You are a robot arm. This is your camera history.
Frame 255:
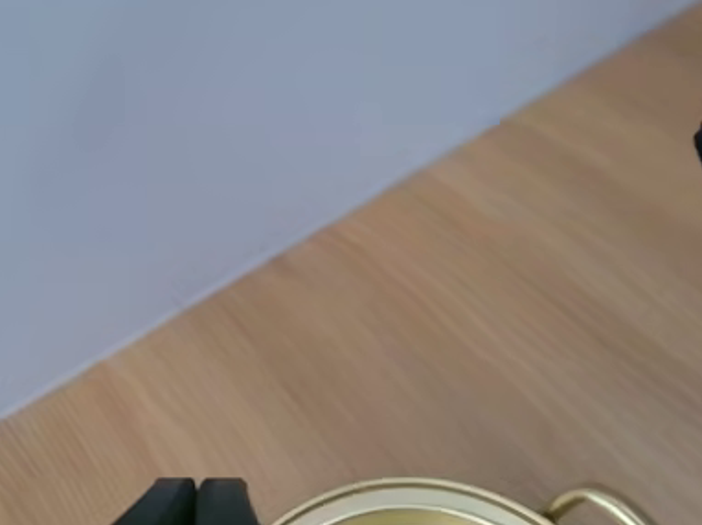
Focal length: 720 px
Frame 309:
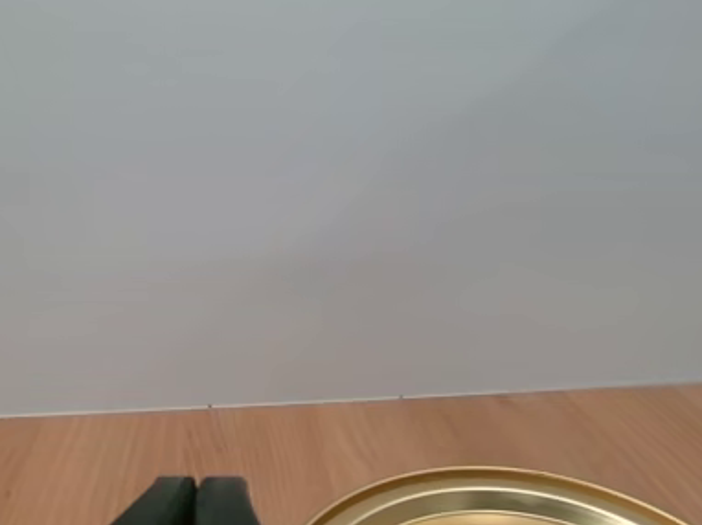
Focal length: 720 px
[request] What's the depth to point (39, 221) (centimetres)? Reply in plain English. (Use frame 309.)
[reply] Point (39, 221) appears at a camera distance of 43.7 cm.
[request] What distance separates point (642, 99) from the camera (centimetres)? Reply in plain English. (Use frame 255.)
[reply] The camera sees point (642, 99) at a depth of 55.6 cm.
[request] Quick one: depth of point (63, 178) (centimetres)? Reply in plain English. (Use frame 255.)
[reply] The estimated depth of point (63, 178) from the camera is 36.6 cm.
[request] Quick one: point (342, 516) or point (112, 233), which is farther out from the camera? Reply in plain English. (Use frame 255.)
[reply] When point (112, 233) and point (342, 516) are compared by camera distance, the farther is point (112, 233).
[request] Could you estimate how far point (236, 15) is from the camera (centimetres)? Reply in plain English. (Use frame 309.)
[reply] Measured from the camera, point (236, 15) is 41.8 cm away.
